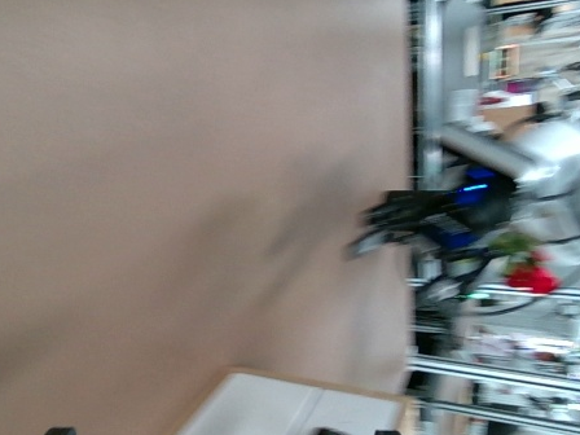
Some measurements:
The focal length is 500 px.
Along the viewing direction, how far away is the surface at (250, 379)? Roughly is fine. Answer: 52 centimeters.
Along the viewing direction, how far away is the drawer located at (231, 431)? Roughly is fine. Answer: 45 centimeters.
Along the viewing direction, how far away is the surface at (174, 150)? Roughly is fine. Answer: 47 centimeters.
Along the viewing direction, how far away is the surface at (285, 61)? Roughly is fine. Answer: 69 centimeters.
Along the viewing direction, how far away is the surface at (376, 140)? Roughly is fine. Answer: 115 centimeters.
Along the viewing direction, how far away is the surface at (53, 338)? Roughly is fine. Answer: 34 centimeters.
